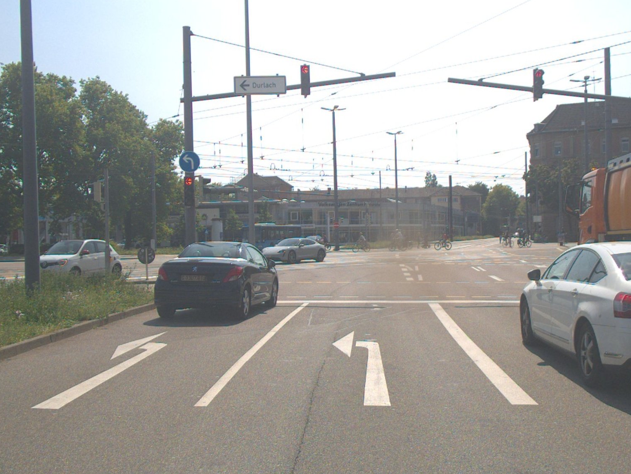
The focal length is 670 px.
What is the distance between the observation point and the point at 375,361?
27.4 feet

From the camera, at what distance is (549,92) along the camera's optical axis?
19.9 m

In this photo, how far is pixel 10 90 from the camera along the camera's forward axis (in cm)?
7053

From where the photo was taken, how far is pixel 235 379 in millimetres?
7202

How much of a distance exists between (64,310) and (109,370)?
375 centimetres

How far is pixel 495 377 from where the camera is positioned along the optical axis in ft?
24.1

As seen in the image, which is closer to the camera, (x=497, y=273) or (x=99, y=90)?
(x=497, y=273)

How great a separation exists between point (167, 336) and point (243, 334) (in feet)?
3.89

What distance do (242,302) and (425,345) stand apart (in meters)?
3.96

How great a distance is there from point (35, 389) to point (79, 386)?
0.42 m

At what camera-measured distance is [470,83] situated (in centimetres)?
1988

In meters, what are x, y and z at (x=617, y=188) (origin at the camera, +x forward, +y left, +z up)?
(13.68, -6.20, 0.94)

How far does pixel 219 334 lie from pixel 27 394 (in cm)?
431

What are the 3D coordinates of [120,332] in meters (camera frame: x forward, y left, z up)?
(11.05, 3.17, -1.48)

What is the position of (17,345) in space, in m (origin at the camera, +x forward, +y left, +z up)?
(8.79, 3.84, -1.33)

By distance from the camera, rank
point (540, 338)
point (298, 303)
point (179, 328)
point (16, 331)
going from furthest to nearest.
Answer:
point (298, 303) > point (179, 328) > point (540, 338) > point (16, 331)

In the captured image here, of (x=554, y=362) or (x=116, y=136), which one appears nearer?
(x=554, y=362)

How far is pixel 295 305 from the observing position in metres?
15.2

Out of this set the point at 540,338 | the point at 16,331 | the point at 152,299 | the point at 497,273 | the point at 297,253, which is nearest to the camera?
the point at 16,331

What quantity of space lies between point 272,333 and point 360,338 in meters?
1.47

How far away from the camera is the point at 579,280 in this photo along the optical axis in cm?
769

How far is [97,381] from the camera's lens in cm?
716
